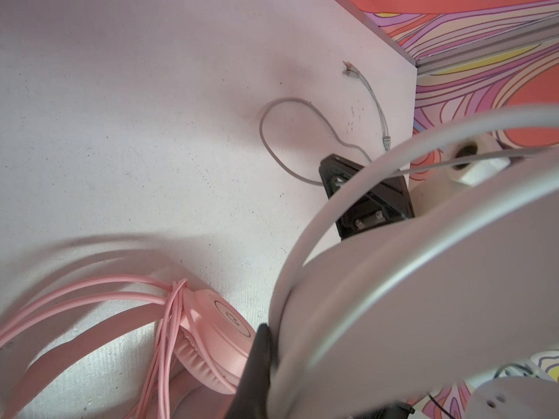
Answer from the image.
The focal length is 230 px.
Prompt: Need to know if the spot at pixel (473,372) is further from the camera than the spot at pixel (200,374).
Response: no

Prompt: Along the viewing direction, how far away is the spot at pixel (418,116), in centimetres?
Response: 69.6 cm

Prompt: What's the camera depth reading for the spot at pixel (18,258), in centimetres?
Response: 17.8 cm

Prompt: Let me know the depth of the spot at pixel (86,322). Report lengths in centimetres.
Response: 21.1 cm

